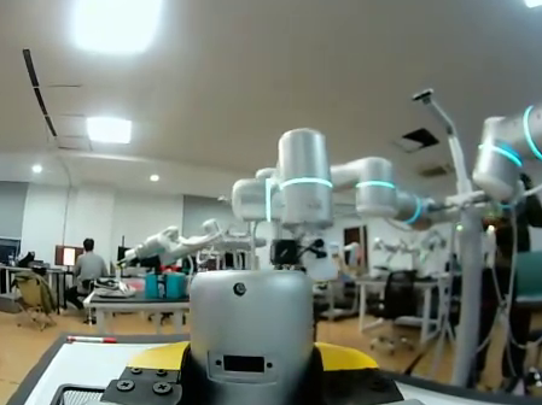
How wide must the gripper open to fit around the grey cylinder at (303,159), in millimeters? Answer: 91 mm.
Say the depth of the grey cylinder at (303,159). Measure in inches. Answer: 17.3 in.
